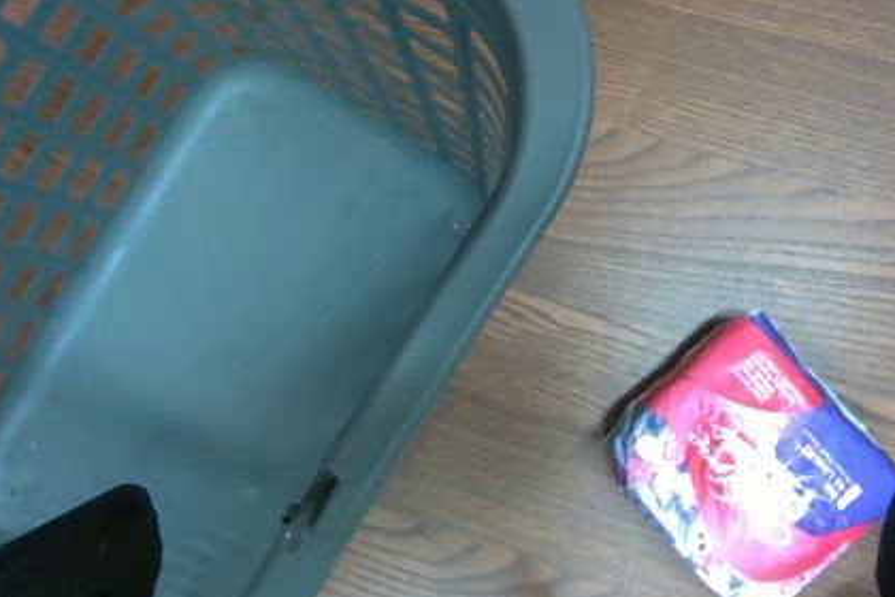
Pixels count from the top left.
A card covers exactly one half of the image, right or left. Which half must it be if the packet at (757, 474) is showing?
left
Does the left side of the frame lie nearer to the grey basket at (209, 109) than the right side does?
yes
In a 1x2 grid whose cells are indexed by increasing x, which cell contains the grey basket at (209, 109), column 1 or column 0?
column 0
